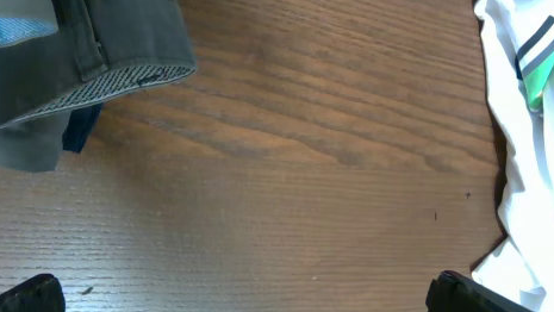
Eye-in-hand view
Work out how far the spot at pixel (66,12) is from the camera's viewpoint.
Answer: 14.5 cm
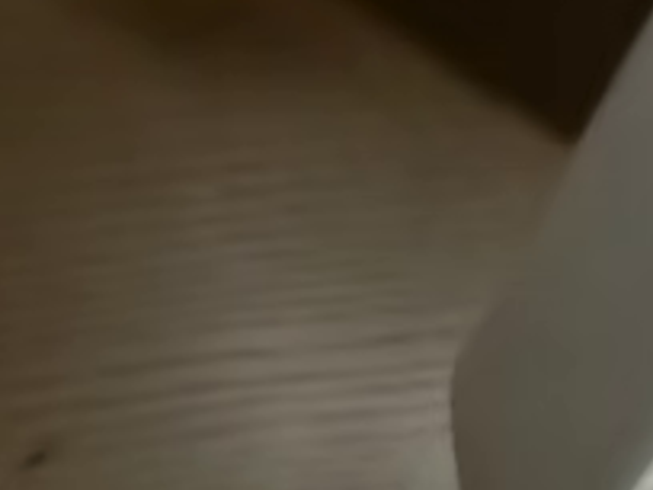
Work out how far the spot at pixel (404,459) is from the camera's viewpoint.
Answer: 19.9 cm
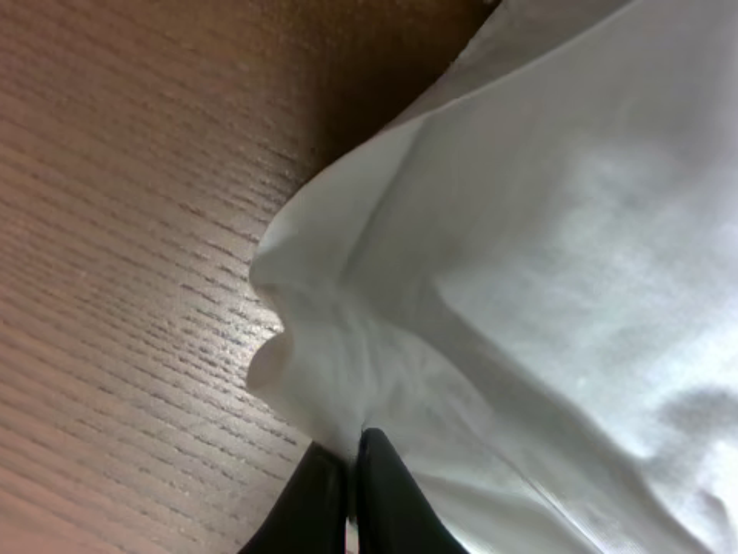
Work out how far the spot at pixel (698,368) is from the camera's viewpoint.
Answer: 12.1 cm
